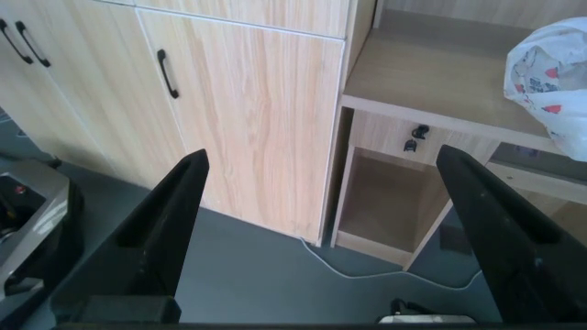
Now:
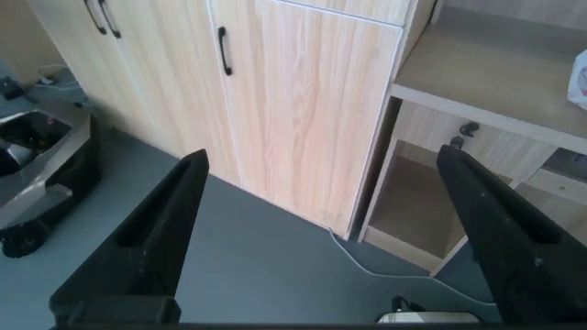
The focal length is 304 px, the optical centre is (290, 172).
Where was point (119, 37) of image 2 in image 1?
[49, 65]
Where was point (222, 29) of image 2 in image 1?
[161, 52]
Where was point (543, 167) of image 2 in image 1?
[490, 160]
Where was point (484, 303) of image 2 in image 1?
[457, 289]
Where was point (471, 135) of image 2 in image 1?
[423, 137]
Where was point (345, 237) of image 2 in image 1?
[317, 244]
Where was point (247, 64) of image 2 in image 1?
[193, 85]
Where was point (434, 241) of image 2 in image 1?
[403, 238]
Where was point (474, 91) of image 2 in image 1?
[420, 94]
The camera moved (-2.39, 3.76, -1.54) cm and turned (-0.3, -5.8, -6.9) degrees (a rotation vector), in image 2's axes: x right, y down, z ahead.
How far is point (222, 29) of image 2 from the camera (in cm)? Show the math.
Same point in image 1: (161, 52)
Lens distortion: small
Without the rotation = (161, 52) rotated by (0.3, 5.8, 6.9) degrees = (210, 42)
Parallax in y = 42 - 29 = 13 px
Pixels from centre = 42 - 172 = -130 px
Depth = (focal length * move down - pixels from centre * move ahead) / parallax = (304 * 3.76 - (-130) * (-1.54)) / 13 = (1143.04 - 200.2) / 13 = 942.84 / 13 = 72.5 cm
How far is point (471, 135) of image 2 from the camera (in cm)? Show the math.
Same point in image 1: (423, 137)
Lens distortion: small
Without the rotation = (423, 137) rotated by (0.3, 5.8, 6.9) degrees = (465, 153)
Parallax in y = 153 - 135 = 18 px
Pixels from centre = 153 - 172 = -19 px
Depth = (focal length * move down - pixels from centre * move ahead) / parallax = (304 * 3.76 - (-19) * (-1.54)) / 18 = (1143.04 - 29.26) / 18 = 1113.78 / 18 = 61.9 cm
